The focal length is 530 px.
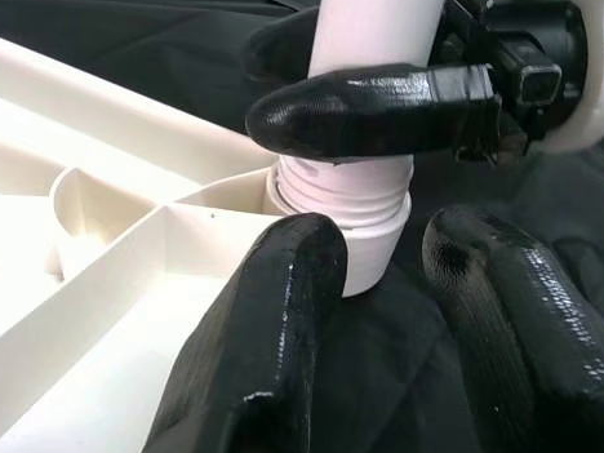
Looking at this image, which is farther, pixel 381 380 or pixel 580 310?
pixel 381 380

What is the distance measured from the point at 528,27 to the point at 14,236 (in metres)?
0.173

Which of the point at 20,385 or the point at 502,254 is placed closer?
the point at 502,254

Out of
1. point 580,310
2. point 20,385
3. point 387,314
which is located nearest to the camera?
point 580,310

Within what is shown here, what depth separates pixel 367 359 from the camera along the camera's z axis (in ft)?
0.582

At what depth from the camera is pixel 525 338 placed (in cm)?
6.1

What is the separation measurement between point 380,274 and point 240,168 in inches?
2.72

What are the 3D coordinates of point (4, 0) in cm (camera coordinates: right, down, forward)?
(-19.8, -15.1, 34.5)

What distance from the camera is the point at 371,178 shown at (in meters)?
0.164

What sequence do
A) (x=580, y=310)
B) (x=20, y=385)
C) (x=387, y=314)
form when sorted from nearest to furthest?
(x=580, y=310), (x=20, y=385), (x=387, y=314)

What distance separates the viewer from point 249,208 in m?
0.192

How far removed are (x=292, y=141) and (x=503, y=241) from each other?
0.260 ft

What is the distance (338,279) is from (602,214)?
26.4 cm

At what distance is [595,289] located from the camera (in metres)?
0.238

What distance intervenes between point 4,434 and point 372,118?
12.1cm

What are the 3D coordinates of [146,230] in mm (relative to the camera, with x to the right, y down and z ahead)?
(-49, 1, 167)

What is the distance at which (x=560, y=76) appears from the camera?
0.481 ft

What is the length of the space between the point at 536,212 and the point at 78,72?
236 millimetres

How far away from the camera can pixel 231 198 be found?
0.187 metres

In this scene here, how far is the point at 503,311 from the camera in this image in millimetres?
65

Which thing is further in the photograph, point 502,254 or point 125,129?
point 125,129

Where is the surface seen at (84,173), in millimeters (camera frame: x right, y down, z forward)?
(-78, -19, 188)

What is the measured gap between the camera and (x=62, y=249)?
6.51 inches
